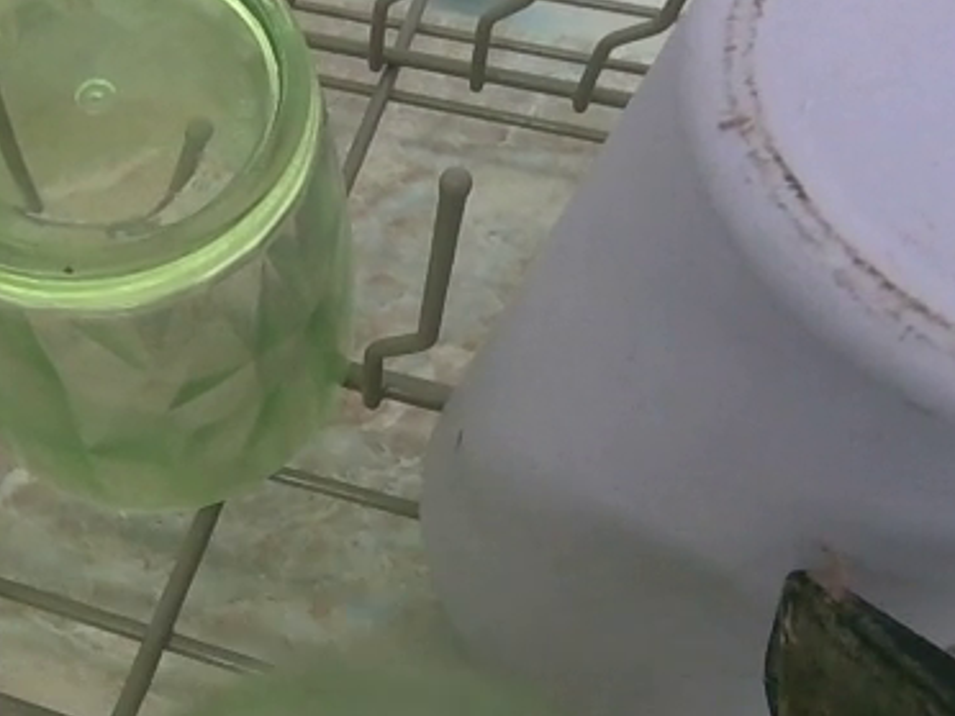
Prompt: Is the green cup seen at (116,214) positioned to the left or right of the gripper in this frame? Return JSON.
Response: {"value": "left"}

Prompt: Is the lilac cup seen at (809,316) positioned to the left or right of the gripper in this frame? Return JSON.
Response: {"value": "right"}

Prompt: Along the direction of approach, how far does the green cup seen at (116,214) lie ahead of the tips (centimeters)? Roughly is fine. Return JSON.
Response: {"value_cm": 6}

